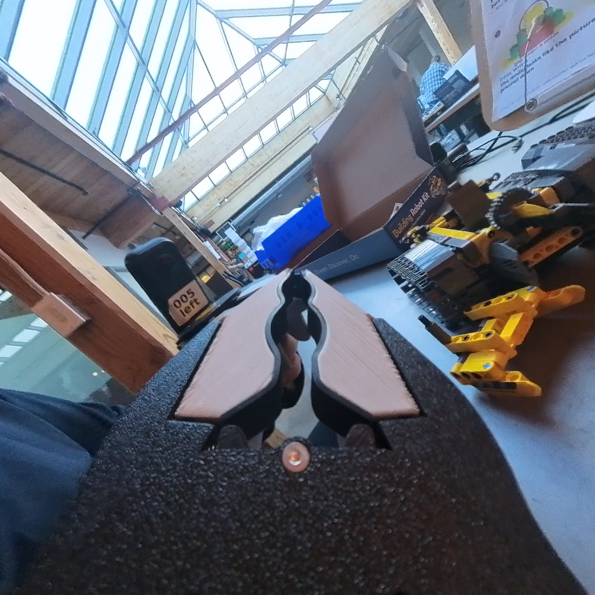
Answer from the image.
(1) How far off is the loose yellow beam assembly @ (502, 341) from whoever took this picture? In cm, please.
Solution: around 13.9 cm
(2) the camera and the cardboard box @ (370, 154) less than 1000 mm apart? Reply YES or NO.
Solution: YES
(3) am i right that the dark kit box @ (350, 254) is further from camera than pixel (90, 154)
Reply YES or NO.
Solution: NO
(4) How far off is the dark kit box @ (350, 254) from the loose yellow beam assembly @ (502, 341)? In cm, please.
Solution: around 35.8 cm
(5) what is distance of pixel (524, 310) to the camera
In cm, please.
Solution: around 15.0 cm
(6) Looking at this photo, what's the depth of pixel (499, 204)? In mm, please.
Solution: around 168 mm
